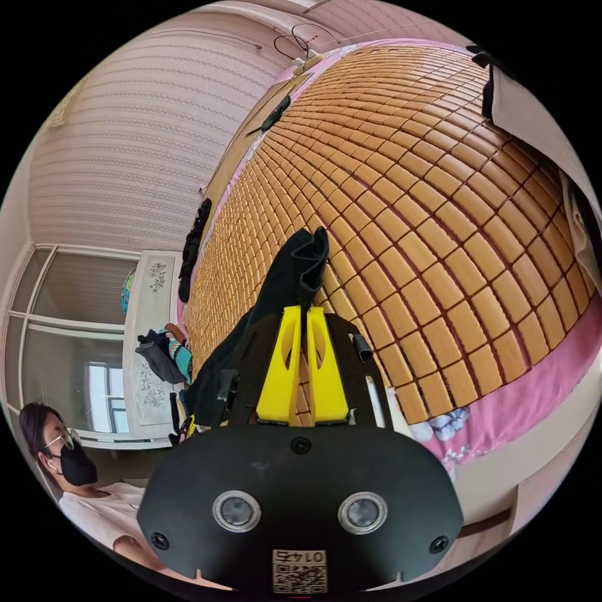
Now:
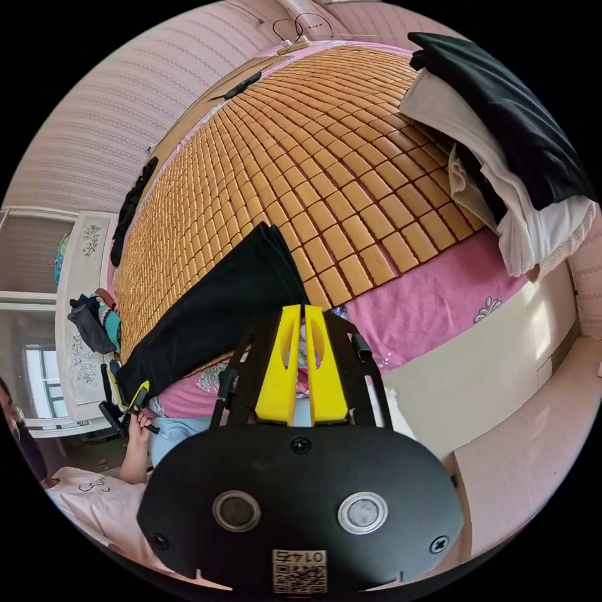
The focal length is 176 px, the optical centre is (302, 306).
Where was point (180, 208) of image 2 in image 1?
[245, 257]
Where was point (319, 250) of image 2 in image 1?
[443, 338]
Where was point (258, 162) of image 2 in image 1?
[333, 203]
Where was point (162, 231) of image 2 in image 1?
[228, 279]
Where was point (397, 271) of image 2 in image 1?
[528, 365]
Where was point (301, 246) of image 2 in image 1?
[418, 329]
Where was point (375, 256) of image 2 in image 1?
[509, 347]
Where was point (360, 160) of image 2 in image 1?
[475, 199]
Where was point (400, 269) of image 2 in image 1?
[531, 362]
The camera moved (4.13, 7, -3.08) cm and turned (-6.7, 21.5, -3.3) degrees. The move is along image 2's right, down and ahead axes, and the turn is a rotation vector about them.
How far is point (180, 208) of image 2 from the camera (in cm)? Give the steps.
Same point in image 1: (245, 257)
Lens distortion: too large to triangulate
Estimated depth ~ 31.4 cm
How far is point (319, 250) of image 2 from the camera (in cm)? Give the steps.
Same point in image 1: (443, 338)
Lens distortion: too large to triangulate
Estimated depth ~ 17.1 cm
